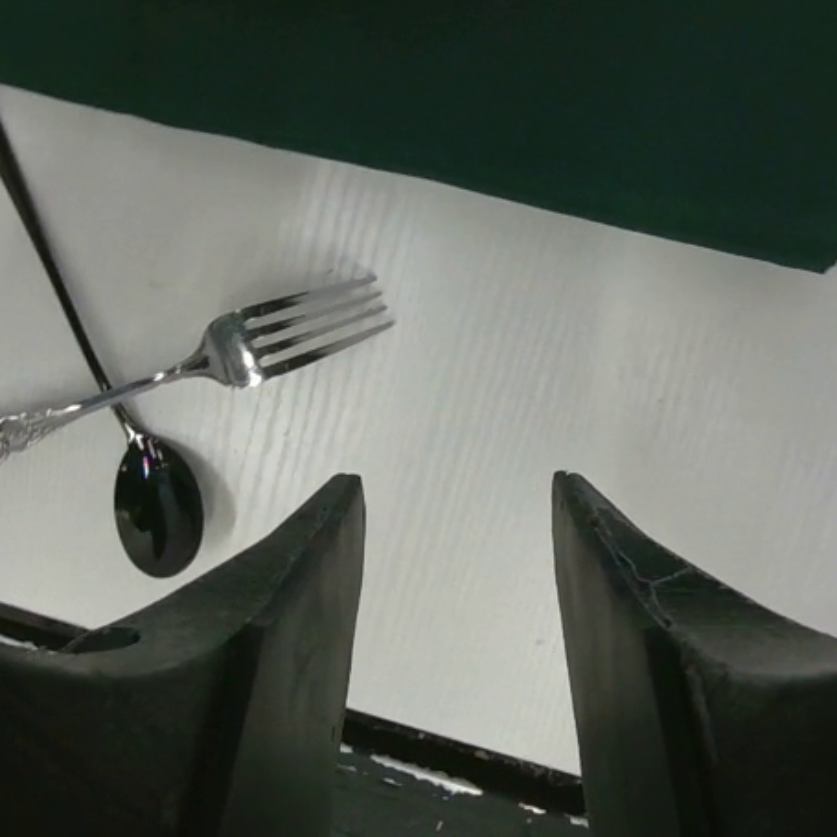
The silver fork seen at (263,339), left or right of the fingertips, and how much?
A. 3 in to the right
B. 3 in to the left
B. 3 in to the left
left/right distance from the fingertips to the thin metal utensil seen at (160,514)
A. 4 in to the right
B. 4 in to the left
B. 4 in to the left
Left or right: which way must the jaws travel to line up with the green cloth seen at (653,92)?
A. left
B. right
B. right
How far should I advance the hand so its fingertips are level with the green cloth?
A. 3 in
B. 1 in
C. 6 in
D. 2 in
C. 6 in
Is the thin metal utensil seen at (160,514) still farther away than 6 in along the line the tool tip is pointing?
A. Yes
B. No
B. No
